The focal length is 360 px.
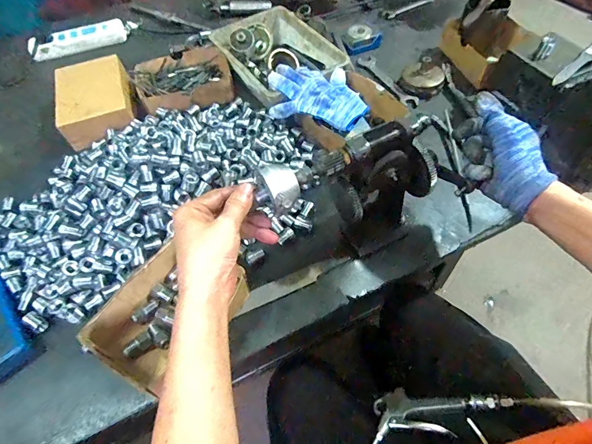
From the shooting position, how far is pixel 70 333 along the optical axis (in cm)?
45.9

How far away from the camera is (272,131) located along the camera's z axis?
62.7cm

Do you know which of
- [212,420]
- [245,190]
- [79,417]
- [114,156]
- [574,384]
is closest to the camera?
[212,420]

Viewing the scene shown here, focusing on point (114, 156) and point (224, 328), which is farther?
point (114, 156)

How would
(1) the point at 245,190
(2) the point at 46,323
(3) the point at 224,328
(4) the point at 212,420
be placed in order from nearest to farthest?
(4) the point at 212,420
(3) the point at 224,328
(1) the point at 245,190
(2) the point at 46,323

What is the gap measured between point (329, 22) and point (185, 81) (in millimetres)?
352

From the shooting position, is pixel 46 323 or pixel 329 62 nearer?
pixel 46 323

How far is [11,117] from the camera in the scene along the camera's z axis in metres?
0.707

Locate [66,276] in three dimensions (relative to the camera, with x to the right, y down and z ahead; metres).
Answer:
(-0.302, 0.072, 0.475)

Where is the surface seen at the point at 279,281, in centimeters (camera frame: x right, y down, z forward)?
(-2.2, 7.8, 47.9)

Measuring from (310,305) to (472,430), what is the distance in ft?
0.837

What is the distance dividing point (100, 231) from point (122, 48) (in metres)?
0.586

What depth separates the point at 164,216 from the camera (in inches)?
19.44

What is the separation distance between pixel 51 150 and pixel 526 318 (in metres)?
1.241

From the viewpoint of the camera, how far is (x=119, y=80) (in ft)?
2.176

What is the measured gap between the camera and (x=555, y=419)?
44.8 cm

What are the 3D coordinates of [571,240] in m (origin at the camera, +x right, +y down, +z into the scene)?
(0.290, 0.020, 0.380)

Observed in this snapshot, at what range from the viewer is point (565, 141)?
0.548m

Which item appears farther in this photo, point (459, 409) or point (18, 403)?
point (459, 409)

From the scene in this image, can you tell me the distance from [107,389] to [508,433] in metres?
0.495

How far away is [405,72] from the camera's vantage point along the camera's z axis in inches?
26.90

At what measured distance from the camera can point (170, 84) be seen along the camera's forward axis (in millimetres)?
691

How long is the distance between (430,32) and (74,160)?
78.3cm
